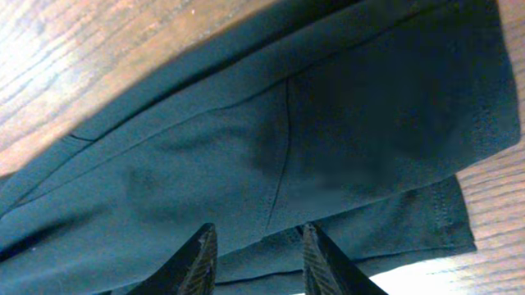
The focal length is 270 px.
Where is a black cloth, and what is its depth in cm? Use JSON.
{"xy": [317, 120], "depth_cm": 12.0}
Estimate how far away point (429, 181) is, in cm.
11.1
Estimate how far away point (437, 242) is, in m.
0.12
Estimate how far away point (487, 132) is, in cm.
10.2
